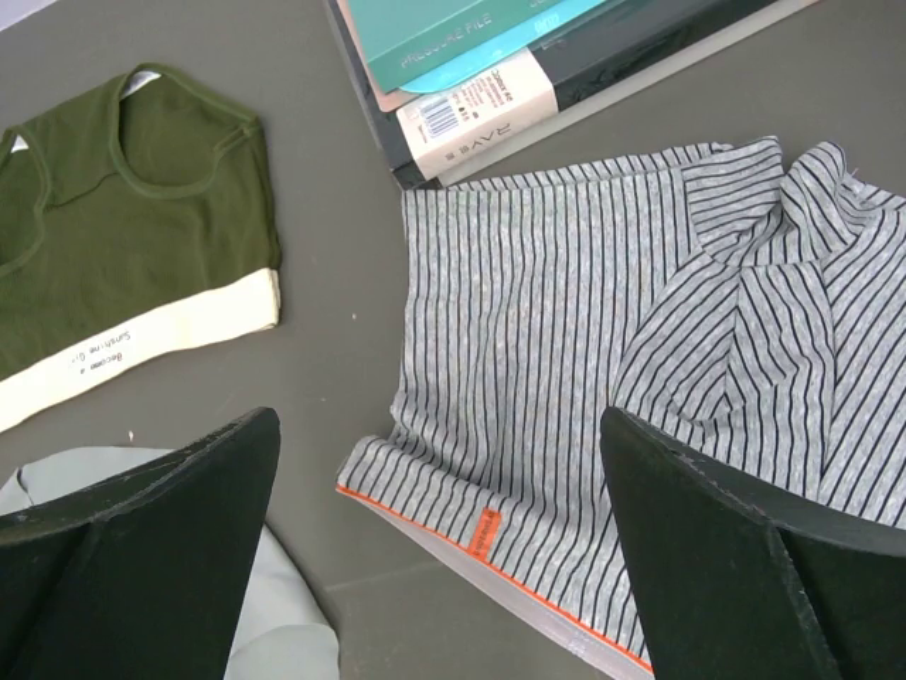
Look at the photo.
Is the cloth @ (702,289) sitting left or right of the fingertips?
Answer: right
What is the distance between the camera and the cloth @ (702,289)? No need to be exact.
Answer: about 11 inches
